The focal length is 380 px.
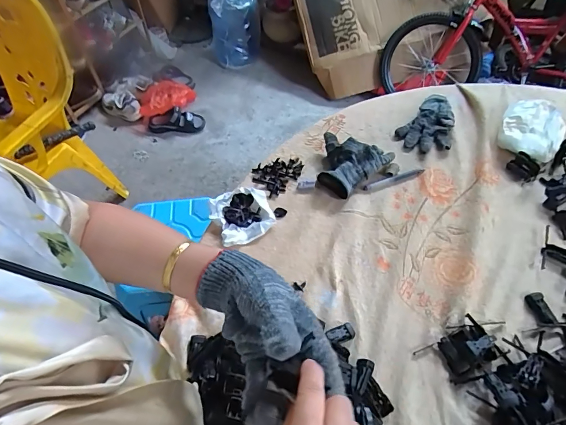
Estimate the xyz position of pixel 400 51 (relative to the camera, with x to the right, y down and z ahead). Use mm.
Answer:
(648, -888, 2054)

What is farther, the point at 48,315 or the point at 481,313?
the point at 481,313

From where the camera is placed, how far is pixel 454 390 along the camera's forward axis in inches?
18.99

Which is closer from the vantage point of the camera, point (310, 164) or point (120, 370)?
point (120, 370)

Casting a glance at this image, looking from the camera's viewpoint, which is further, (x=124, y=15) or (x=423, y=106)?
(x=124, y=15)

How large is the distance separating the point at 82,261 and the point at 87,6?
2.325 m

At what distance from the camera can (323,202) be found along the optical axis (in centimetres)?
66.3

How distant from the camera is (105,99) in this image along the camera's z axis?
214.1 cm

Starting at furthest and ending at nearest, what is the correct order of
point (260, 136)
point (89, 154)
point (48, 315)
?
point (260, 136), point (89, 154), point (48, 315)

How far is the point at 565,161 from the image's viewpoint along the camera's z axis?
70.1 cm

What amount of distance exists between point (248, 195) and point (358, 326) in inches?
11.19

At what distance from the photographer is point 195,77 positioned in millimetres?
2411

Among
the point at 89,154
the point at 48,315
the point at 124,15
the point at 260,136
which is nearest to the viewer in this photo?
the point at 48,315

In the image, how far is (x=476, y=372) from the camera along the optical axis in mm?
486

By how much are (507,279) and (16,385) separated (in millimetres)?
604

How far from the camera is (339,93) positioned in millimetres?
2241

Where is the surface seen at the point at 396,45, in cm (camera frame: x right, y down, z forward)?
(63.3, -93.1, 207.9)

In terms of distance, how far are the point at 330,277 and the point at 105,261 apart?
0.324m

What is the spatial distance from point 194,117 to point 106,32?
0.998 meters

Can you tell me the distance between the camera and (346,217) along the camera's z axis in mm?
641

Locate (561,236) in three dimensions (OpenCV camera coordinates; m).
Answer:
(0.454, 0.038, 0.611)

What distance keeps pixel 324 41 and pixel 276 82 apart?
36.8cm

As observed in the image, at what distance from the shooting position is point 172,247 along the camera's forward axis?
38.5 cm
